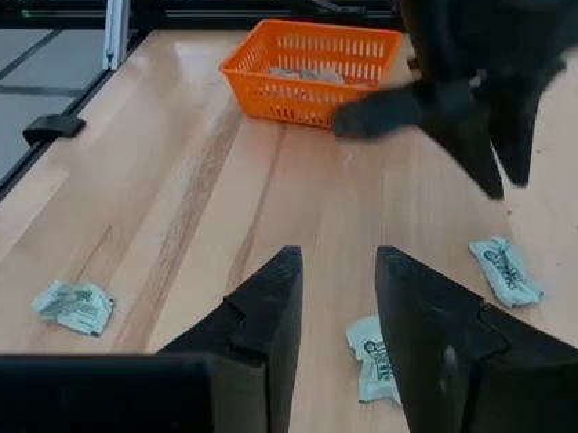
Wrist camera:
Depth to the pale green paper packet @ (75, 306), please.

around 296 millimeters

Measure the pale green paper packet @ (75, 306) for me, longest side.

around 46 millimeters

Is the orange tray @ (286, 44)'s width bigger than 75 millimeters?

yep

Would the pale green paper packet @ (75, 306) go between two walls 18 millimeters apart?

nope

